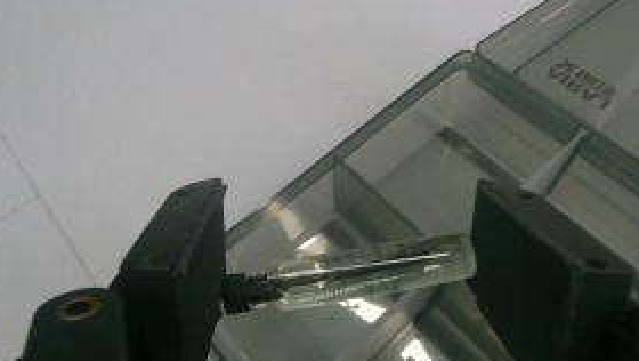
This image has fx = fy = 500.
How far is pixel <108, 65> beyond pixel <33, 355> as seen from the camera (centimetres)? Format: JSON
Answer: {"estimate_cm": 18.4}
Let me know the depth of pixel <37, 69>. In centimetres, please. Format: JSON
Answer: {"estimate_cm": 24.0}
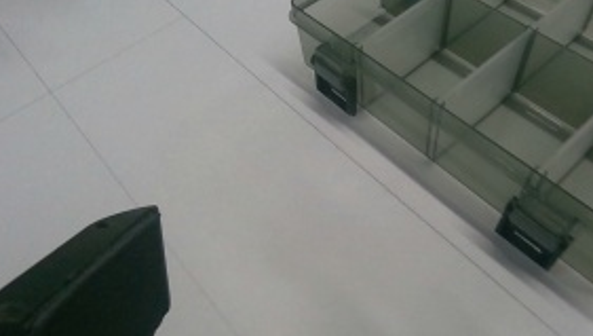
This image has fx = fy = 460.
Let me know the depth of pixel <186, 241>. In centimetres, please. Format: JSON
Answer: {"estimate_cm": 21.5}
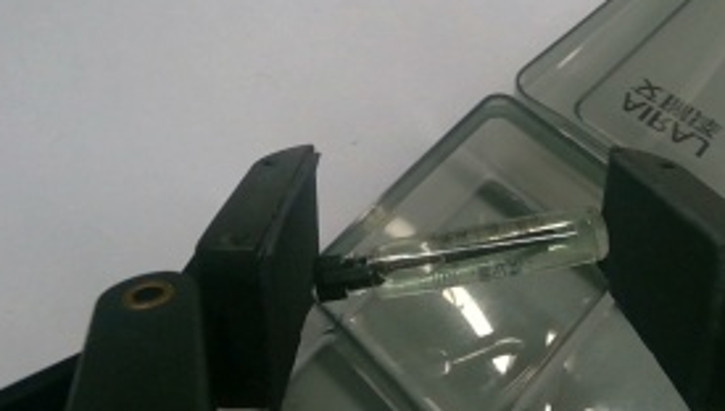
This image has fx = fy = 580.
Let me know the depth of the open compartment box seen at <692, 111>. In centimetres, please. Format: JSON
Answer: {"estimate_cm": 15.7}
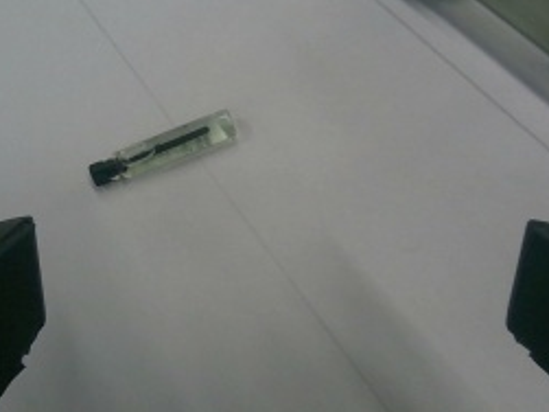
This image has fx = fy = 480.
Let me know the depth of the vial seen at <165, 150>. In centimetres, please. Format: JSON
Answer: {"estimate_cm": 16.1}
